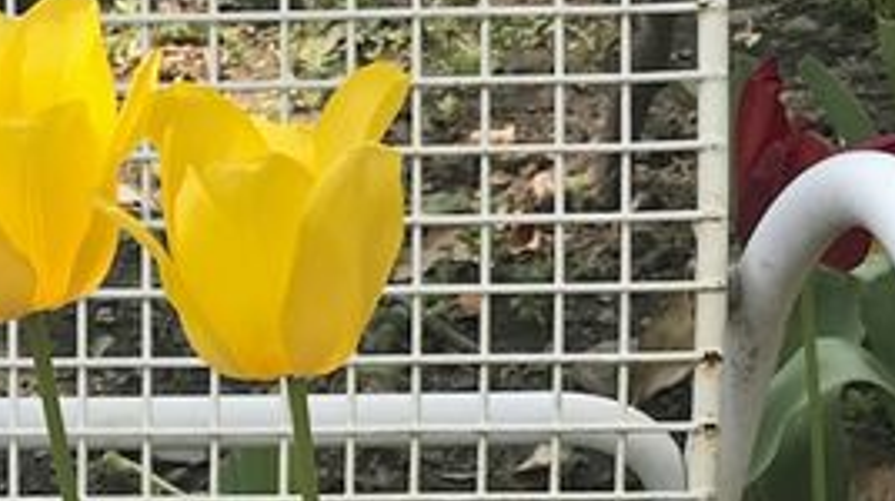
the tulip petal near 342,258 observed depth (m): 1.2
